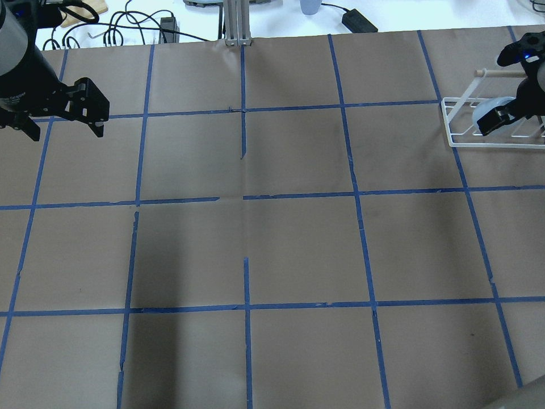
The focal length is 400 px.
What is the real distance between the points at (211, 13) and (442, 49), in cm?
67.2
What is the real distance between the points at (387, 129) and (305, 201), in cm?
27.8
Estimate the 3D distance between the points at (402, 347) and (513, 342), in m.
0.204
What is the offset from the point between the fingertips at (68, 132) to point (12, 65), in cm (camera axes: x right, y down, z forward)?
1.9, -3.3, -17.4
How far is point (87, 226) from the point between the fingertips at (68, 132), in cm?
35.7
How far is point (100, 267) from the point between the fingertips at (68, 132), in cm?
36.3
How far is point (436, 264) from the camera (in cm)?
80.0
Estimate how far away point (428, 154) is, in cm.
90.4
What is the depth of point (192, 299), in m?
0.797
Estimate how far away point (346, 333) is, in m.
0.758
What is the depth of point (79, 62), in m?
1.085
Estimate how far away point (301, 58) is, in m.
1.043
